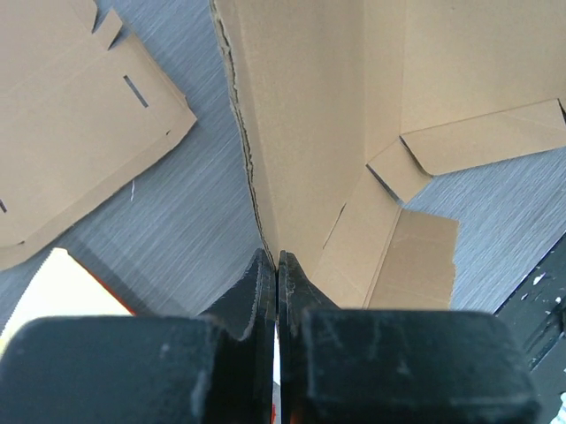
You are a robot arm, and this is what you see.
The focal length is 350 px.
**Question:** Which is nearer to us in this shot, the surface at (348, 282) or the surface at (230, 242)?
**Answer:** The surface at (348, 282), it seems.

**Question:** Please report the distance between the lens and the surface at (198, 23). Answer in cm.
**Answer:** I'd say 40.1 centimetres.

**Question:** Which object has the greater depth, the surface at (479, 354) or the surface at (400, 150)?
**Answer:** The more distant is the surface at (400, 150).

**Question:** How much deeper does the surface at (46, 229) sit in the image than the surface at (447, 290), in cm?
**Answer:** 5.0 centimetres.

